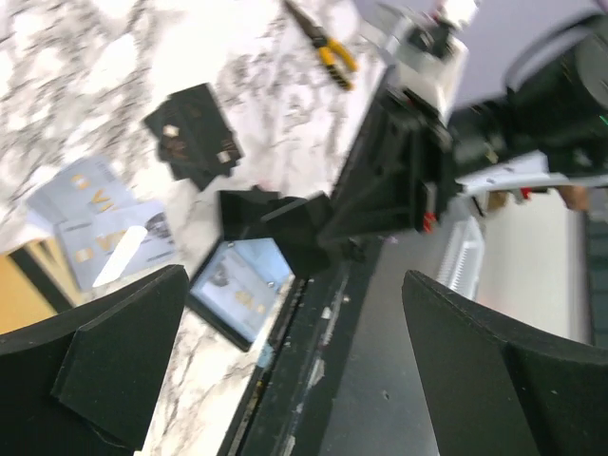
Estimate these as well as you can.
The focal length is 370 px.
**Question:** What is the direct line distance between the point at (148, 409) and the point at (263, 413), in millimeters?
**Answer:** I'd say 332 millimeters.

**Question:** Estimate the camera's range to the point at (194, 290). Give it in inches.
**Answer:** About 13.9 inches.

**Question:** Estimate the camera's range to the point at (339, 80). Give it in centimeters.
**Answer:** I'd say 57.1 centimeters.

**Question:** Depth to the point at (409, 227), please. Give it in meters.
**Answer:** Maybe 0.307 meters.

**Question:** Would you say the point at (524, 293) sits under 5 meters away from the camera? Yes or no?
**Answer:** yes

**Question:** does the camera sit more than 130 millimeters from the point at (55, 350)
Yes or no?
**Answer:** no

